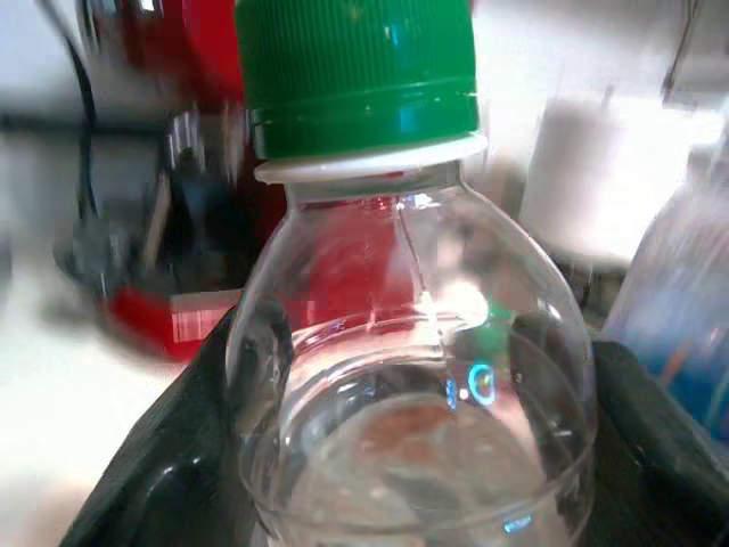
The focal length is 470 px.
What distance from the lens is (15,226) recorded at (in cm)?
38.3

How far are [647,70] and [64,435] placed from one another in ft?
3.21

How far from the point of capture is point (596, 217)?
0.50m

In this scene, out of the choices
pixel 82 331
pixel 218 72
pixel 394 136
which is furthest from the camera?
pixel 82 331

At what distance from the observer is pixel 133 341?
32.9 cm

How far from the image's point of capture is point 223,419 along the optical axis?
6.7 cm

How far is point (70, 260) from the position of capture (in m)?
0.31

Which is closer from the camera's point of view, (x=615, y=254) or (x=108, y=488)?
(x=108, y=488)

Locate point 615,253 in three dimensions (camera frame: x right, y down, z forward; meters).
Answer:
(0.267, -0.023, 0.500)

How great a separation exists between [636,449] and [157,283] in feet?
1.12

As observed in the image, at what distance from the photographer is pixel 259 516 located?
73mm

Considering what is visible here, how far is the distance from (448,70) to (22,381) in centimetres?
34.1

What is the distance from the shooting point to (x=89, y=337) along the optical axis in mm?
342

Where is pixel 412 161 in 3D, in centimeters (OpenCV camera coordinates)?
(0.6, -1.4, 5.8)

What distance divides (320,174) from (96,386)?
301 mm

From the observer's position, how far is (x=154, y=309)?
322 mm

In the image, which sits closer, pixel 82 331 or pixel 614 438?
pixel 614 438
